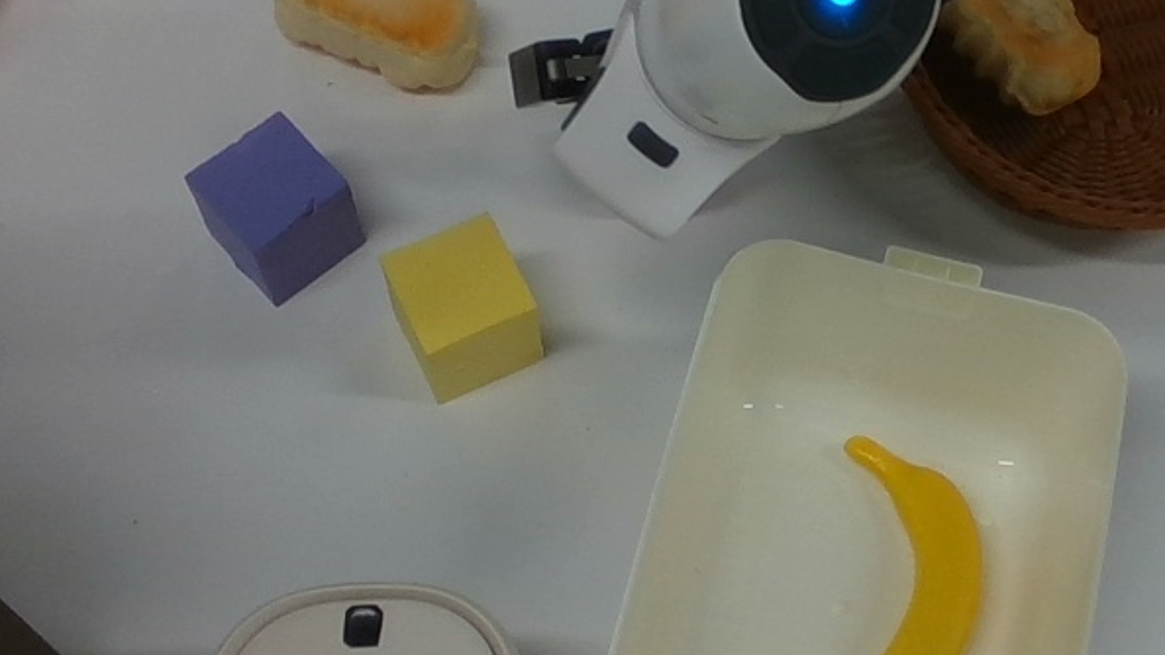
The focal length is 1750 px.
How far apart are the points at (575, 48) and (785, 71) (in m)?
0.281
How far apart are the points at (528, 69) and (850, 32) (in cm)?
27.6
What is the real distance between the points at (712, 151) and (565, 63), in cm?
12.2
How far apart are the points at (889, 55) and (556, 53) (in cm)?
25.2
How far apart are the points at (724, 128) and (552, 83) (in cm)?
13.7
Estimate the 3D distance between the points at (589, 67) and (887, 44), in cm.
25.1
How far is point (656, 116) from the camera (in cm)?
70.2
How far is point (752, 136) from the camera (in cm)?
70.1
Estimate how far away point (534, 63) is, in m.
0.807
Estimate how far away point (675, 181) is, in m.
0.712
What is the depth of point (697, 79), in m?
0.626
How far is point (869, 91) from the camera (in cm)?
58.8
